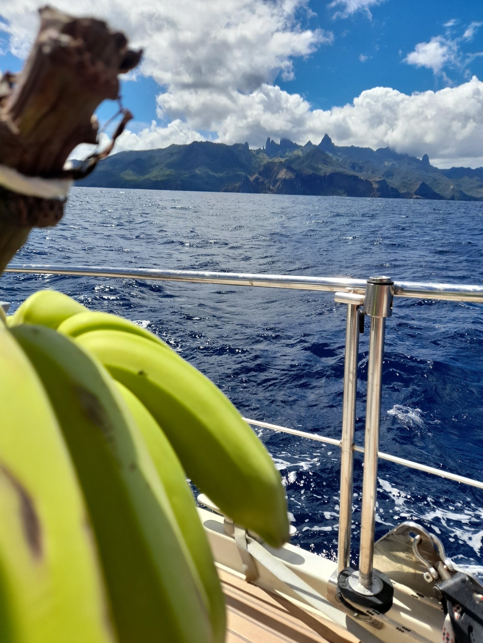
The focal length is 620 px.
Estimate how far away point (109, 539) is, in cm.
49.5
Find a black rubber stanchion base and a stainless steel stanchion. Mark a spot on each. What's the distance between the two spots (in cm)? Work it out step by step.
Black rubber stanchion base: pixel (364, 594), depth ≈ 111.9 cm
Stainless steel stanchion: pixel (368, 577), depth ≈ 113.8 cm
Difference across the image ≈ 2.6 cm
Depth difference = 113.8 - 111.9 = 1.9 cm
Total distance = √(difference across the image² + depth difference²) = √(2.6² + 1.9²) = 3.2 cm
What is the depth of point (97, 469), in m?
0.507
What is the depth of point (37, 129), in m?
0.488
